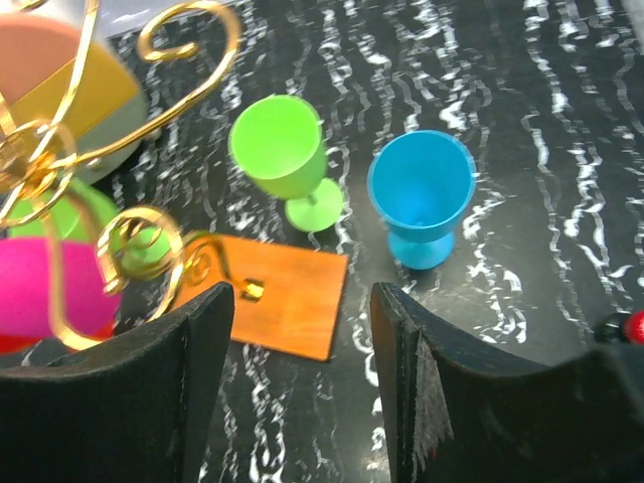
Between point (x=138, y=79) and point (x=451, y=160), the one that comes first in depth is point (x=451, y=160).
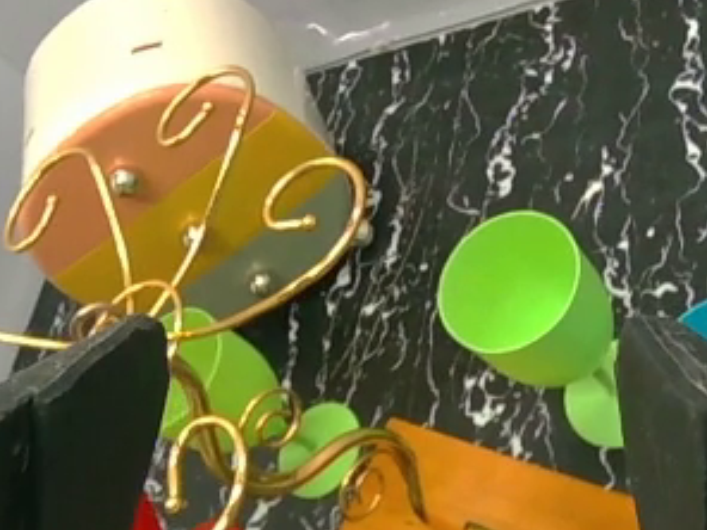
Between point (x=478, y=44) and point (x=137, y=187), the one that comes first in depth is point (x=137, y=187).
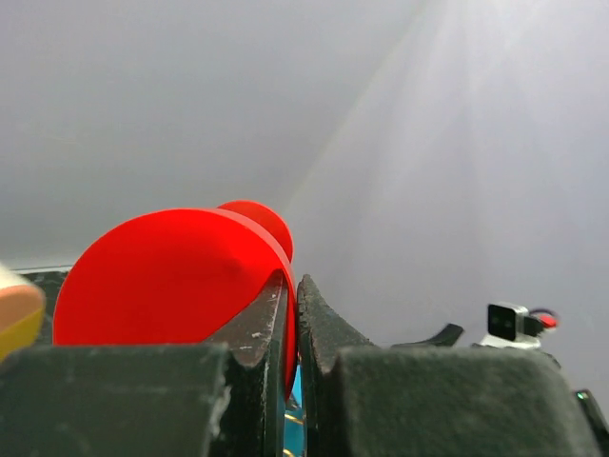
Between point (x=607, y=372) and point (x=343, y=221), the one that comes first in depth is point (x=607, y=372).
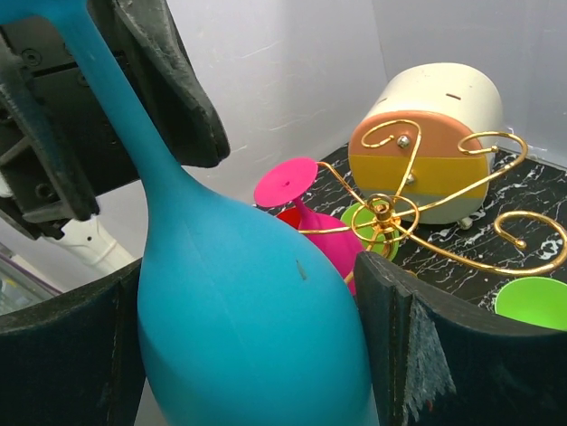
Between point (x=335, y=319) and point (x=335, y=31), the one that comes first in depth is point (x=335, y=319).
